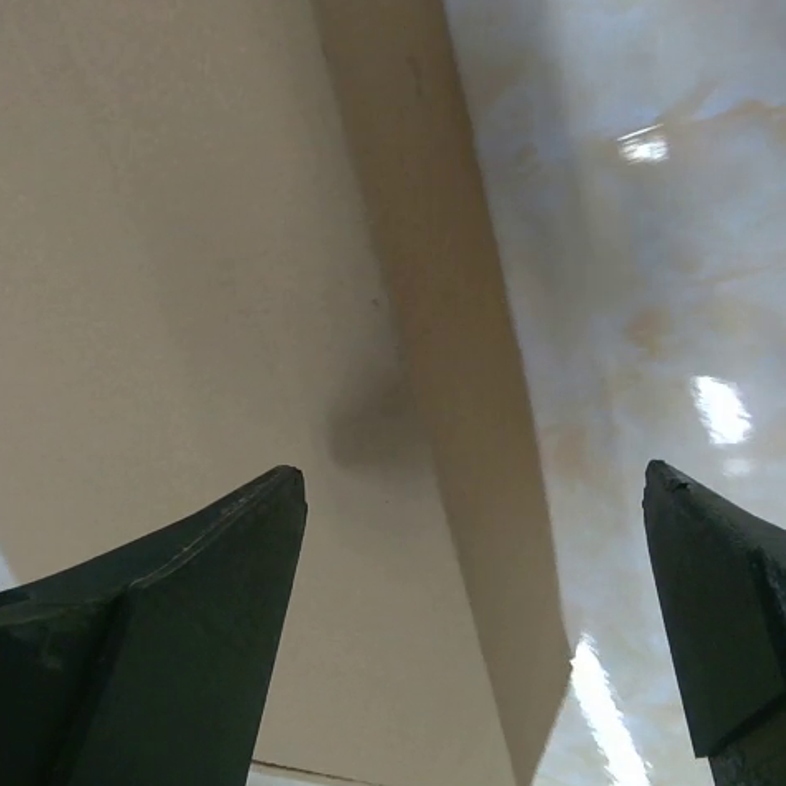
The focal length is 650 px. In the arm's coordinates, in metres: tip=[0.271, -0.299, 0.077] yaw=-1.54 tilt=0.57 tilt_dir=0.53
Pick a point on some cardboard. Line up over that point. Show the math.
Cardboard: pixel (162, 306)
Spot straight below the gripper: (514, 414)
Gap right in the image ≈ -0.078 m
Gap up in the image ≈ 0.037 m
Image right, in the arm's axes = (cos(yaw), sin(yaw)) = (cos(-1.54), sin(-1.54)) = (0.031, -1.000)
Image up, in the arm's axes = (-sin(yaw), cos(yaw)) = (1.000, 0.031)
Move = gap right × image right + gap up × image up = -0.078 × (0.031, -1.000) + 0.037 × (1.000, 0.031) = (0.035, 0.079) m
Goal = tip + move = (0.271, -0.299) + (0.035, 0.079) = (0.306, -0.220) m
Distance to move = √(0.035² + 0.079²) = 0.086 m
Already lined up (within 0.02 m)? 0.086 ≥ 0.02, so no
